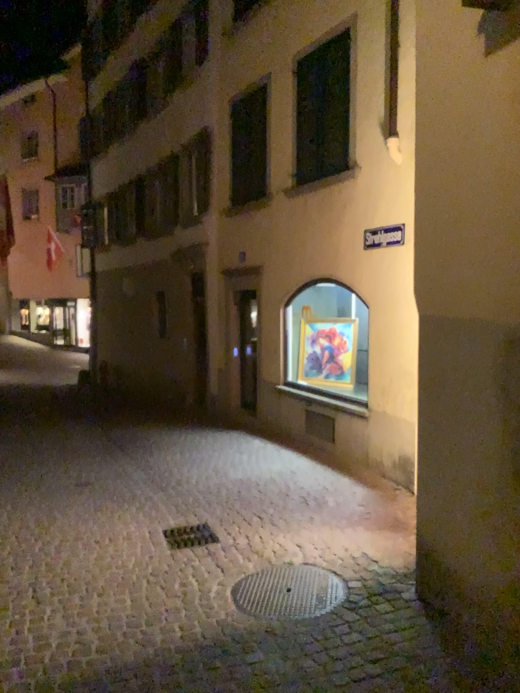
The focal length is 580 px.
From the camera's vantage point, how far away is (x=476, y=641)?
2.88 metres

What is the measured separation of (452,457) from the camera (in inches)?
124

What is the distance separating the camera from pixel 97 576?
385cm

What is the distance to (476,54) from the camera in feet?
9.27

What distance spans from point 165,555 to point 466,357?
2.60 meters

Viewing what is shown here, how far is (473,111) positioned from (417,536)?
239 centimetres

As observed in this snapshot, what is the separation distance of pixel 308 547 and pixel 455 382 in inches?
75.3

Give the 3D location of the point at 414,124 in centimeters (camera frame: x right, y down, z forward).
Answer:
(89, -123, 332)

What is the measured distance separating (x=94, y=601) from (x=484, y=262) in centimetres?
295

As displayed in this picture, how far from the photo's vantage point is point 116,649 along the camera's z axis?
299 cm

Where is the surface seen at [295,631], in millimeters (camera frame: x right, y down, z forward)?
(197, 1586, 3148)

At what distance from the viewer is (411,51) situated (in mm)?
3387

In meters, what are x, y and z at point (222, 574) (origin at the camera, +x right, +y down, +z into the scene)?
(-0.25, 1.58, 3.89)

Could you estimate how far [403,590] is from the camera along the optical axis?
3.52 meters

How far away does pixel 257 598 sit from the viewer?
3.53 m

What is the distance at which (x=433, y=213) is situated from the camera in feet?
10.6
